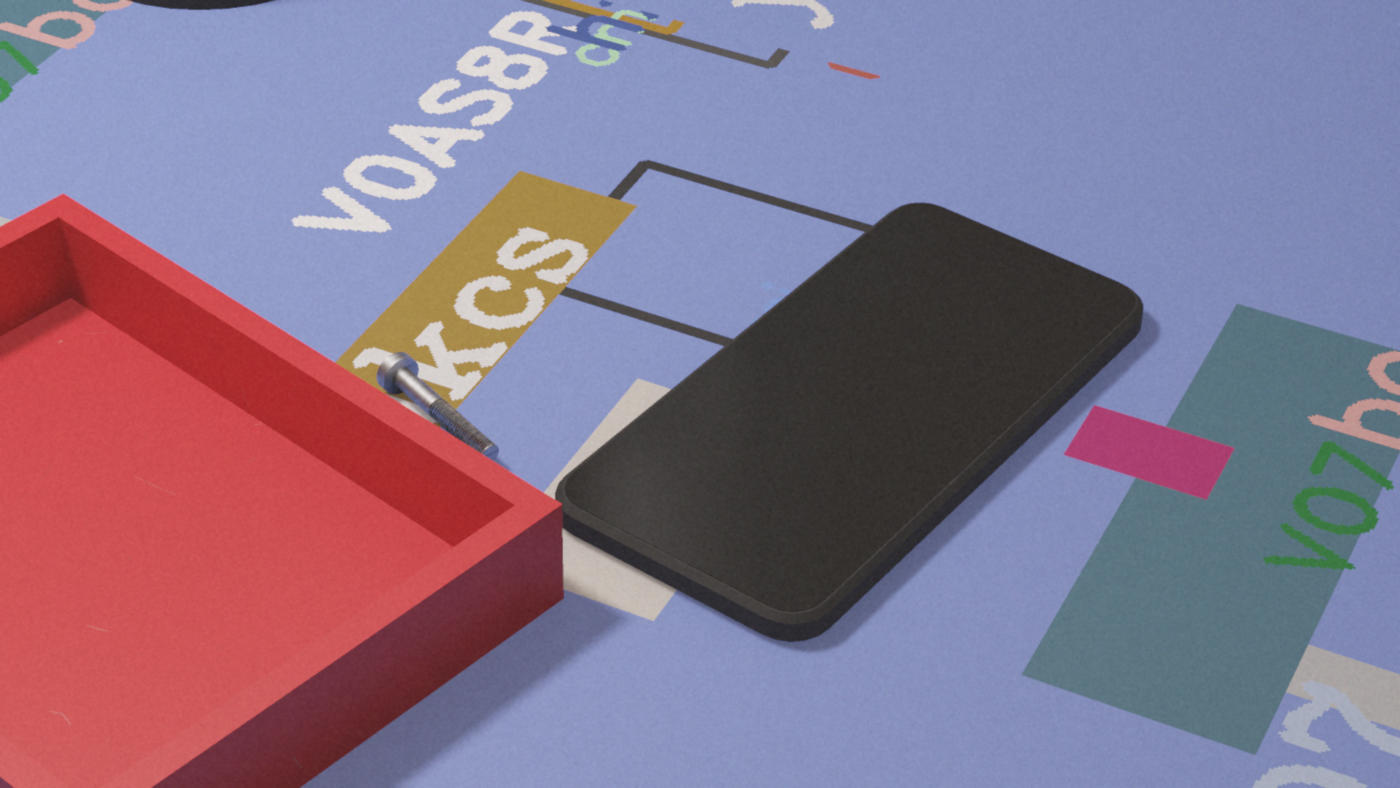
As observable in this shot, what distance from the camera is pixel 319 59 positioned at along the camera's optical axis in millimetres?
770

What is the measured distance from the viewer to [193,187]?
72.3 centimetres

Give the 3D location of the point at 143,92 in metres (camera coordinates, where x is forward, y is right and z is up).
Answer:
(0.756, -0.145, 0.079)

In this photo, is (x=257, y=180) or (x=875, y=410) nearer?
(x=875, y=410)

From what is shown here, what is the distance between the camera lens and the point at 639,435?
0.638 meters

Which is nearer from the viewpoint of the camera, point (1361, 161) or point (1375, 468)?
point (1375, 468)

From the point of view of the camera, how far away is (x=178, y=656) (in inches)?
23.19

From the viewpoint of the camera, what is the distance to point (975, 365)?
0.659m

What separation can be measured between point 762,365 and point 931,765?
4.75 inches

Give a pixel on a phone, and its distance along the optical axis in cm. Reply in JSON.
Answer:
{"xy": [849, 419], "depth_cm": 64.3}

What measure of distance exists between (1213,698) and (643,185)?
21.5 centimetres

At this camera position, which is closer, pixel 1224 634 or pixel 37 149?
pixel 1224 634

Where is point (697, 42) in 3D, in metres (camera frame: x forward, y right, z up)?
(0.780, -0.001, 0.094)

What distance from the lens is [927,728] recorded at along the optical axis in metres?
0.581

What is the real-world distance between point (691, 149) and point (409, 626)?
0.685ft

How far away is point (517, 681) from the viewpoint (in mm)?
589

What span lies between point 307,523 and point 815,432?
0.369 feet

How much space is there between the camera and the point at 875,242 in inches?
27.38
